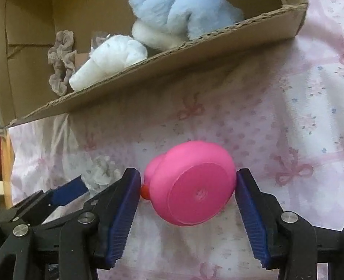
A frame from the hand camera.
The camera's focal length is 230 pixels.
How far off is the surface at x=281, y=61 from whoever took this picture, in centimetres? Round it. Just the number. 14
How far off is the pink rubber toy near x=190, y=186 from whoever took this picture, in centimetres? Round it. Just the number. 11
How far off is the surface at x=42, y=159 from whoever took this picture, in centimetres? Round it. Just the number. 30
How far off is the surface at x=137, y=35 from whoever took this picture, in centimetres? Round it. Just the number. 16
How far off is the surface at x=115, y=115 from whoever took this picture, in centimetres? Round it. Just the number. 22
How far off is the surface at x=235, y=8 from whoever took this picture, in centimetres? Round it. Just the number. 14
